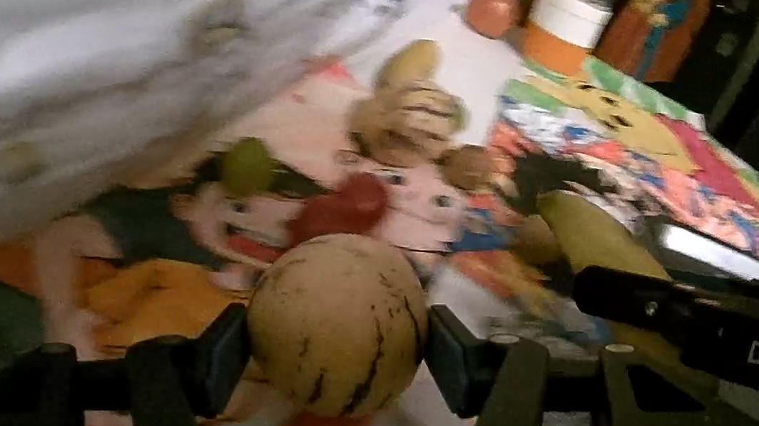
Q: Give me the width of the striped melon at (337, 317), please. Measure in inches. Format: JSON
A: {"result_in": 1.9}
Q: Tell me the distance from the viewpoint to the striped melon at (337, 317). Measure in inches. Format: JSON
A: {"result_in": 5.1}
